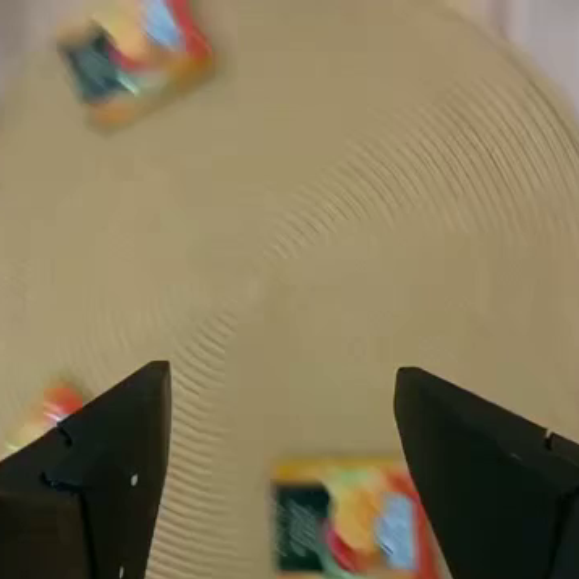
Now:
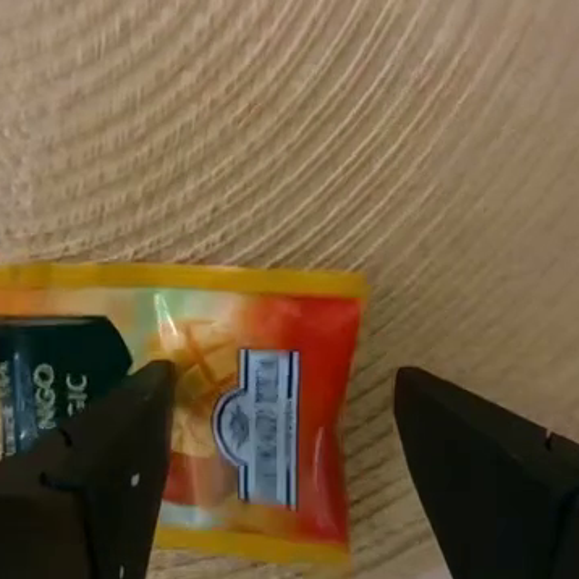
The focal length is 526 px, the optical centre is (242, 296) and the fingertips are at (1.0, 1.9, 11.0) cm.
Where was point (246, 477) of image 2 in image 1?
[392, 557]
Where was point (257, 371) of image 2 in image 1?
[394, 503]
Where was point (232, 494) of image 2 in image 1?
[388, 567]
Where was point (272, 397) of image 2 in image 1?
[401, 516]
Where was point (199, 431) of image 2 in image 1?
[365, 534]
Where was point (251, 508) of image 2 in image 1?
[398, 574]
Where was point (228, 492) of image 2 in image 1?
[386, 566]
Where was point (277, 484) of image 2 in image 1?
[408, 560]
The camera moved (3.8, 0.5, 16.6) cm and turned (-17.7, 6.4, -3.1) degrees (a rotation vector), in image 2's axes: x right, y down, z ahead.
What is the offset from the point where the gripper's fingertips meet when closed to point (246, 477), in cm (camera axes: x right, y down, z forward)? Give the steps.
Same point in image 1: (392, 557)
Lens distortion: small
With the camera's turn undone = (392, 557) rotated by (17.7, -6.4, 3.1) degrees = (310, 378)
Shift in y = 378 - 477 = -99 px
Pixels from centre = 378 - 296 = 82 px
Depth = (focal length * move down - pixels from centre * move ahead) / shift = (526 * 0.5 - 82 * 16.6) / (-99) = (263 - 1361.2) / (-99) = -1098.2 / (-99) = 11.1 cm
Right of the camera = (x - centre x) * depth / focal length = (246 - 242) * 11.1 / 526 = 0.1 cm
Down from the camera = (y - centre y) * depth / focal length = (477 - 296) * 11.1 / 526 = 3.8 cm
Offset = (right, down, depth) - fingertips = (0.1, 3.8, 11.1) - (1.0, 1.9, 11.0) = (-0.9, 1.9, 0.1) cm
Would closing now pinch that exact spot? no
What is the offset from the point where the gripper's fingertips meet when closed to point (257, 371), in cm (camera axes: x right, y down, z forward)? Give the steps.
Same point in image 1: (394, 503)
Lens distortion: small
With the camera's turn undone = (394, 503) rotated by (17.7, -6.4, 3.1) degrees = (318, 334)
Shift in x = 318 - 257 = 61 px
Pixels from centre = 318 - 242 = 76 px
Depth = (focal length * move right - pixels from centre * move ahead) / shift = (526 * 3.8 - 76 * 16.6) / 61 = (1998.8 - 1261.6) / 61 = 737.2 / 61 = 12.1 cm
Right of the camera = (x - centre x) * depth / focal length = (257 - 242) * 12.1 / 526 = 0.3 cm
Down from the camera = (y - centre y) * depth / focal length = (371 - 296) * 12.1 / 526 = 1.7 cm
Offset = (right, down, depth) - fingertips = (0.3, 1.7, 12.1) - (1.0, 1.9, 11.0) = (-0.7, -0.2, 1.1) cm
Would closing now pinch that exact spot? maybe
